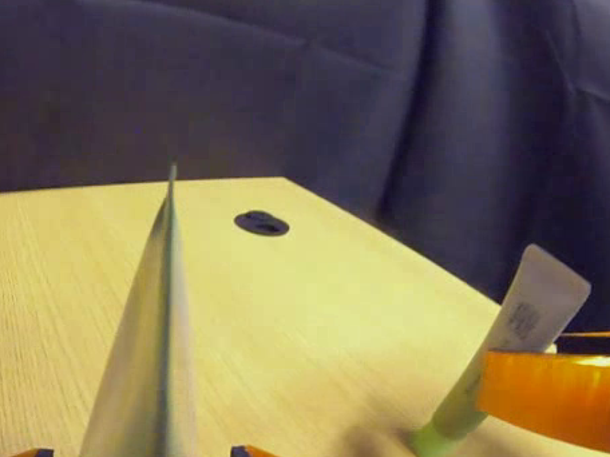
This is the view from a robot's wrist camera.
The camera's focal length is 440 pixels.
how far away is the spot at pixel (135, 55) from the camera in this shot
364 millimetres
What depth would a depth sensor at the camera report for the spot at pixel (293, 360)?
252 millimetres
How far from the camera would you say the spot at pixel (67, 123) is?
357 millimetres
What depth would a depth sensor at the camera report for the spot at pixel (95, 326)?
225 millimetres
